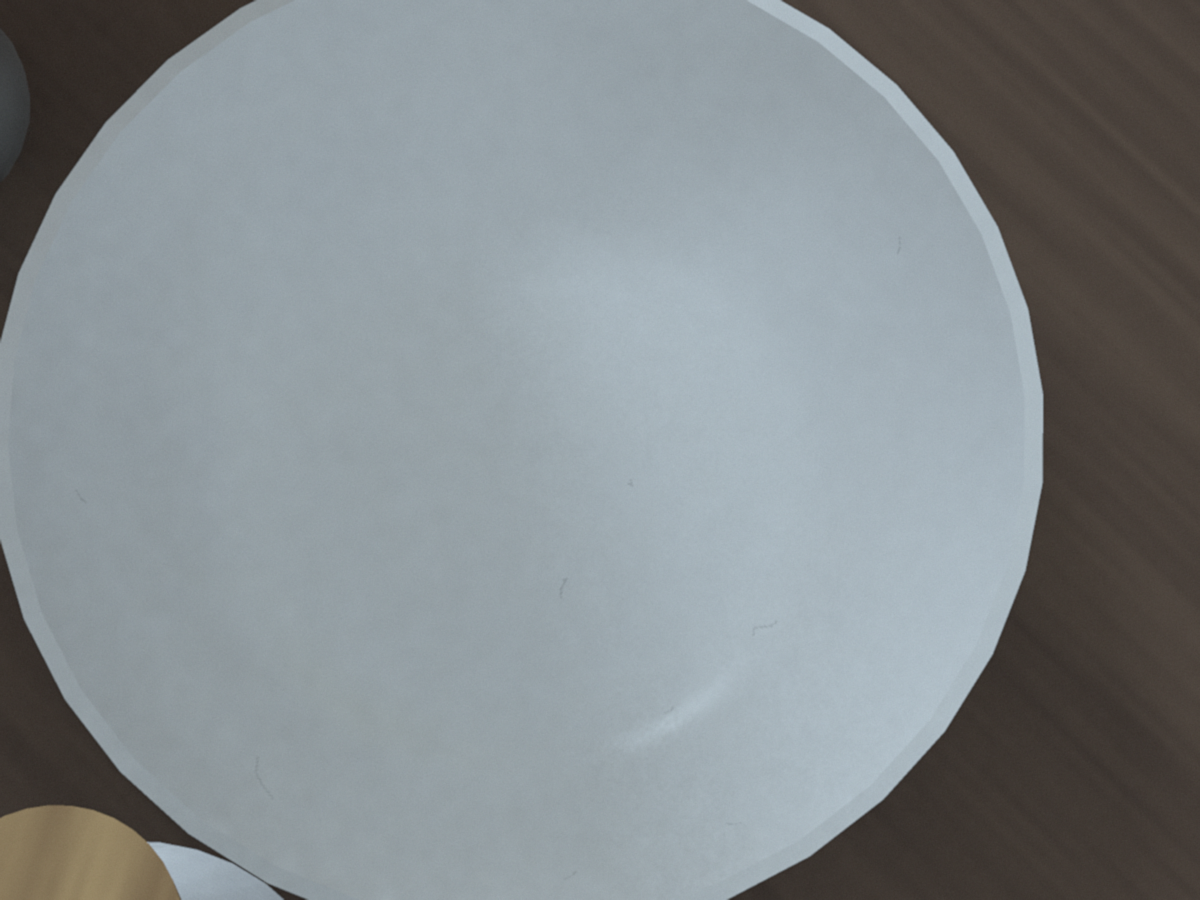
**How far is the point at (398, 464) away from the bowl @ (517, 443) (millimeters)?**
21 millimetres

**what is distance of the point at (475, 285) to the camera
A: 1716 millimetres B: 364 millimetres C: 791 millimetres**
C

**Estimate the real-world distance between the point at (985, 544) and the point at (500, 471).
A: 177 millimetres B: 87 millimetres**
B

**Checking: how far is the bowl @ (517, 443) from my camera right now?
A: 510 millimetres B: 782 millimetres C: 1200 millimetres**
B

